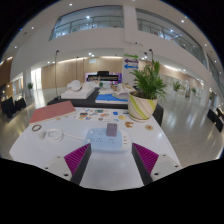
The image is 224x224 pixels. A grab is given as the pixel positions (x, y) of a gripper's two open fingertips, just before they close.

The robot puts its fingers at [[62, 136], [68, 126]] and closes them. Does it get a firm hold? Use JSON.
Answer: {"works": false, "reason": "finger_hits_object"}

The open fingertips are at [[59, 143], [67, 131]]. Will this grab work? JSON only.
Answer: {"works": false, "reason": "slips"}

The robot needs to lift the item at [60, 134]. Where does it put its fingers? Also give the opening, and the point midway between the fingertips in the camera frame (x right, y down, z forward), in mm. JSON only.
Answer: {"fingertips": [[53, 141], [62, 130]], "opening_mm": 88, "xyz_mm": [-250, 113, 340]}

